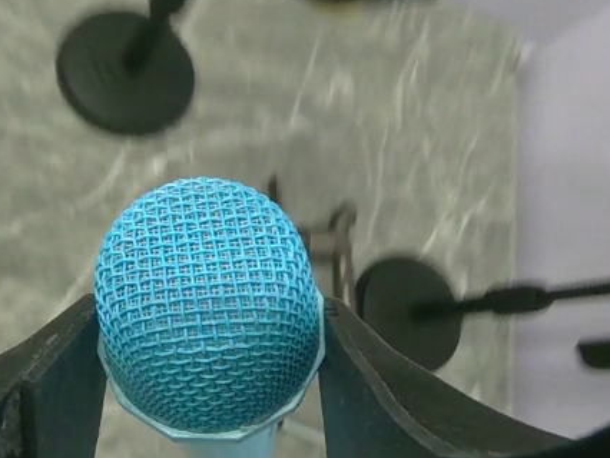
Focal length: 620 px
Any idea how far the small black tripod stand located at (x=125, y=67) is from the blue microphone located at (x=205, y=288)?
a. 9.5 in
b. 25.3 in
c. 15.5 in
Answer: c. 15.5 in
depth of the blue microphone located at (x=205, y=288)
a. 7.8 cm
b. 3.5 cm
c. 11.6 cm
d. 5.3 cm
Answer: c. 11.6 cm
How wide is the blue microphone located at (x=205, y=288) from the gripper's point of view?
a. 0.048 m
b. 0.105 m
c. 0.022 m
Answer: a. 0.048 m
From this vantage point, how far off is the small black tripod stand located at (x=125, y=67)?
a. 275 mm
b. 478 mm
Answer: b. 478 mm
